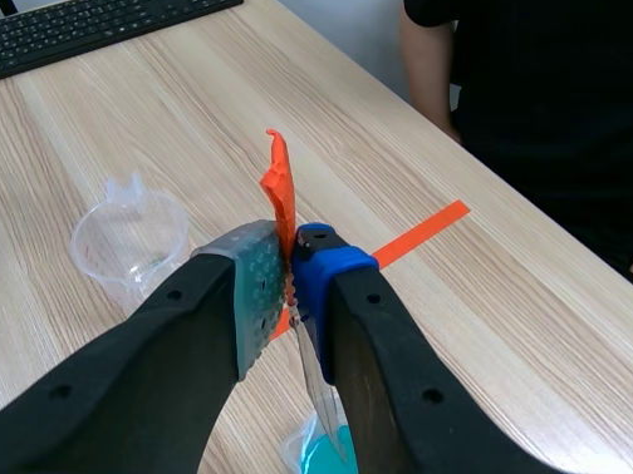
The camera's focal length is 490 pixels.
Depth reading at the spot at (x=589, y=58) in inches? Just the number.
20.9

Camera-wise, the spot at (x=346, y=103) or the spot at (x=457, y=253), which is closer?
spot at (x=457, y=253)

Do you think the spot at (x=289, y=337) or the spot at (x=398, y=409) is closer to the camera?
spot at (x=398, y=409)

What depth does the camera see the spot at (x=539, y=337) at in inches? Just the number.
17.8

